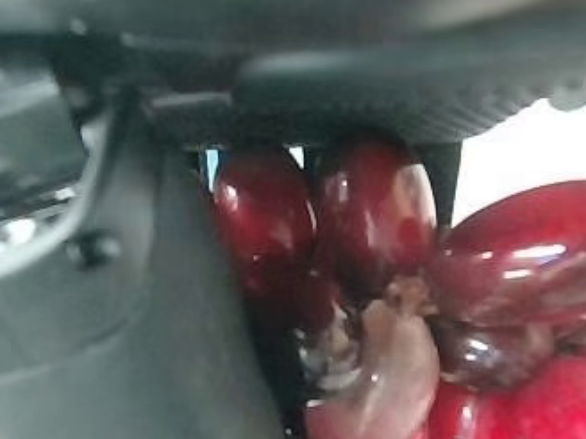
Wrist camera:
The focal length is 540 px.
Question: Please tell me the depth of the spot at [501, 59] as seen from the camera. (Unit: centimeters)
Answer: roughly 5.4 cm

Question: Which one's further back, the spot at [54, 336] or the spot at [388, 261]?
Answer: the spot at [388, 261]

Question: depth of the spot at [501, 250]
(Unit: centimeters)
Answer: roughly 7.4 cm

